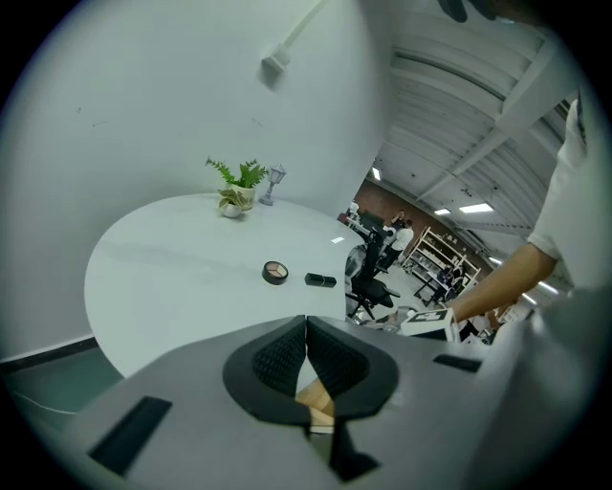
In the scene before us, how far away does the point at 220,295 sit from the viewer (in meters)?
0.192

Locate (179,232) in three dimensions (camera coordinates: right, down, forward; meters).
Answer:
(-0.266, -0.028, 0.249)

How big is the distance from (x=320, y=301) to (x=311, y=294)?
2.5 centimetres

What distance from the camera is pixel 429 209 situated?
4256mm

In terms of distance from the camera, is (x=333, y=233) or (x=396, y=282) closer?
(x=333, y=233)

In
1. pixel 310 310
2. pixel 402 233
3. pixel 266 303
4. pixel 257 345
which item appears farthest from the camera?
pixel 402 233

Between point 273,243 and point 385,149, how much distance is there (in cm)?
419.8

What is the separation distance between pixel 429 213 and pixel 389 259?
2968 millimetres

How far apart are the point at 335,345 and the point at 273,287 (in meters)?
0.202

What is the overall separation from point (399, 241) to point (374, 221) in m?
0.840

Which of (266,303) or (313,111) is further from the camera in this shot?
(313,111)

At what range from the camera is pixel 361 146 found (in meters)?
1.299

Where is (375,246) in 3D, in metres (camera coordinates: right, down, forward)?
(0.808, 0.016, 1.555)

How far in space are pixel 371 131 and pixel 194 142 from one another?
167.4 cm

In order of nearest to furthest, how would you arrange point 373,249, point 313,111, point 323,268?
point 323,268 < point 313,111 < point 373,249

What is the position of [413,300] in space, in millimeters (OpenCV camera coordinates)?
(2752, 1394, 3014)

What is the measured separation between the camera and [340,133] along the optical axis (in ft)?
3.014

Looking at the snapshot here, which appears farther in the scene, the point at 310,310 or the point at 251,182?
the point at 251,182

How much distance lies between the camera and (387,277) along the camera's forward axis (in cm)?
352.0

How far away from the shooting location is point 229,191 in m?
0.363

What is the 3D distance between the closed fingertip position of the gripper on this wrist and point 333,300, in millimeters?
207

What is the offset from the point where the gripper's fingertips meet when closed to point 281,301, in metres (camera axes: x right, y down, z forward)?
(-0.048, 0.045, 0.127)

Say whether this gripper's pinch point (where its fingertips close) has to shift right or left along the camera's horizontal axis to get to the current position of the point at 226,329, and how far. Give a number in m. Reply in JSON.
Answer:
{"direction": "left", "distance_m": 0.108}

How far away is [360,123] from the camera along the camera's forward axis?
1023 millimetres

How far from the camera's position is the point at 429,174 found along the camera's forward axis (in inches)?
107.80

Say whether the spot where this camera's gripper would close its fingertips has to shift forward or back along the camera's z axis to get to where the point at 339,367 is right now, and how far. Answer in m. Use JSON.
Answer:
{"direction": "back", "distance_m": 0.045}

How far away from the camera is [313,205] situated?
4.121ft
